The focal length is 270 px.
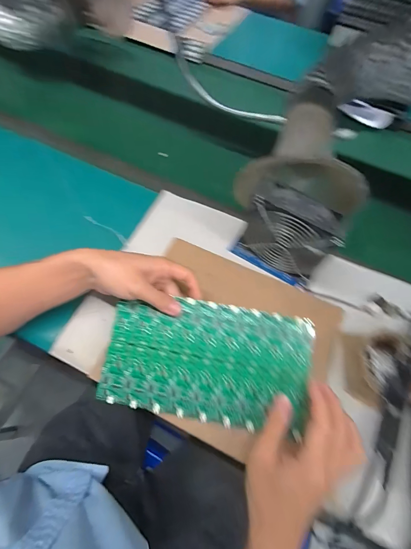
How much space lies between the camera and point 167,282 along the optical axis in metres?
0.357

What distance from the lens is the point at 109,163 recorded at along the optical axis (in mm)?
514

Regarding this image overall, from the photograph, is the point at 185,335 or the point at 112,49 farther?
the point at 112,49

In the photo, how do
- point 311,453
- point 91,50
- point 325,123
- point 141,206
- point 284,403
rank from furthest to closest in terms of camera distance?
1. point 91,50
2. point 141,206
3. point 325,123
4. point 284,403
5. point 311,453

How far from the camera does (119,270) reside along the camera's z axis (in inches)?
12.62

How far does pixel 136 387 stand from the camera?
1.077 ft

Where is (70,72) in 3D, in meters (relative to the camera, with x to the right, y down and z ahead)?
(-0.353, -0.526, 0.698)

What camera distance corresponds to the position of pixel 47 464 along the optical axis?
0.452 meters

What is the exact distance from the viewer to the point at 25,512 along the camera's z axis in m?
0.304

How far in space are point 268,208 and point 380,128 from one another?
47.7 centimetres

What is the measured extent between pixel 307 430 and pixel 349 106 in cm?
67.8

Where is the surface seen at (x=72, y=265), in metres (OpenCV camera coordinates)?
(-0.162, -0.011, 0.326)

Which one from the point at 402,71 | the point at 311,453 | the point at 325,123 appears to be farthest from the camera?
the point at 325,123

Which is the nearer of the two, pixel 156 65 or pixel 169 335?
pixel 169 335

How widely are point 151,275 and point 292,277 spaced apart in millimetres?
220

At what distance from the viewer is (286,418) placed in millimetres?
283

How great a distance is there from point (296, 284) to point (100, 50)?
0.800 meters

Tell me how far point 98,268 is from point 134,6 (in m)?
0.942

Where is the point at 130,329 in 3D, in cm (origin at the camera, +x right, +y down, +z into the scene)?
(-9.6, 7.0, 34.3)

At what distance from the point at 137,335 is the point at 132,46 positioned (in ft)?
2.601

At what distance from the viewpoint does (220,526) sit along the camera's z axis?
430 mm

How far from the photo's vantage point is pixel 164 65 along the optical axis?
0.696m

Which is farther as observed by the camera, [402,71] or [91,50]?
[91,50]
